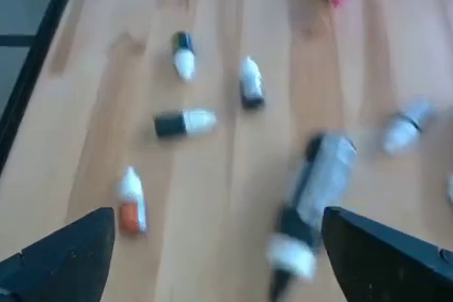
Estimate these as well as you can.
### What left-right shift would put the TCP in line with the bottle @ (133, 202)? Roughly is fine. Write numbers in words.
Left: five centimetres.

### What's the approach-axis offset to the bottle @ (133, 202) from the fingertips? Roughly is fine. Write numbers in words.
Thirteen centimetres.

